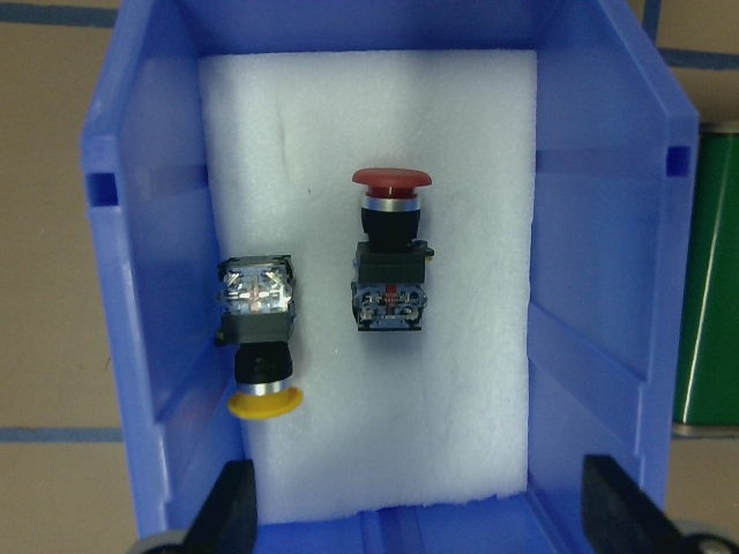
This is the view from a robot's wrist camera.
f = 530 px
The picture puts the foam at (x=411, y=418) at a depth of 0.300 meters.
Physically, the red cap at (x=386, y=181) is about 0.036 meters in length.
